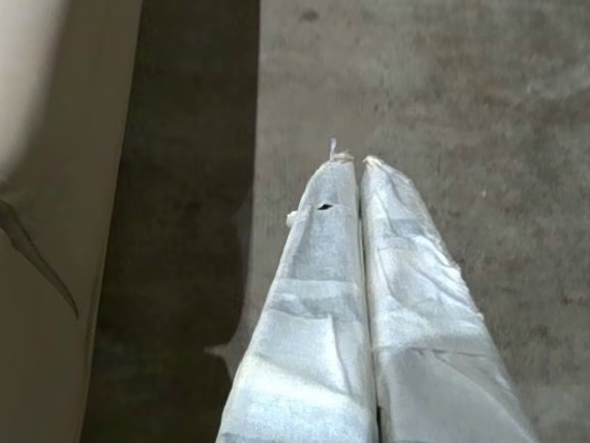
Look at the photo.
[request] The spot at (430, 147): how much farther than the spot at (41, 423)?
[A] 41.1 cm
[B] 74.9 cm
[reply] [A] 41.1 cm
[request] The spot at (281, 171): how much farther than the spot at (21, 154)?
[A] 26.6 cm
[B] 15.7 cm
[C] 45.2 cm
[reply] [C] 45.2 cm
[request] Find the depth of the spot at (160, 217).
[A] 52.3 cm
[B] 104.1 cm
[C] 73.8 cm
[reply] [C] 73.8 cm
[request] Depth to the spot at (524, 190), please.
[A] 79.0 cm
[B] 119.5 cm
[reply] [A] 79.0 cm
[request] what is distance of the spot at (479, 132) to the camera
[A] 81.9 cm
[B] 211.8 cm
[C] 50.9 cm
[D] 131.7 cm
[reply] [A] 81.9 cm
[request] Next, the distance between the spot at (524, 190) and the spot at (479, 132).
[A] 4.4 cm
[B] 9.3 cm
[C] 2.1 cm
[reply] [B] 9.3 cm
